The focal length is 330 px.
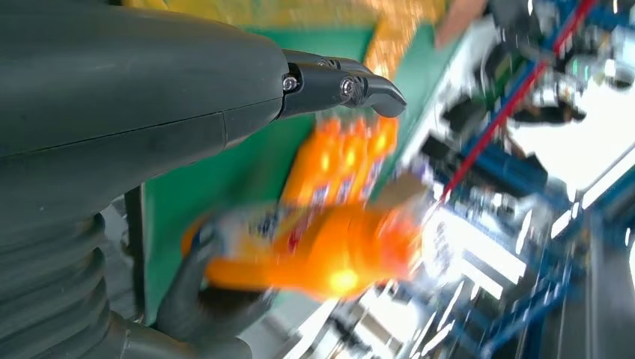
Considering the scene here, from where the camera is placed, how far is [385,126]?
0.628 m

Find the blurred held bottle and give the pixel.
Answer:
(314, 250)
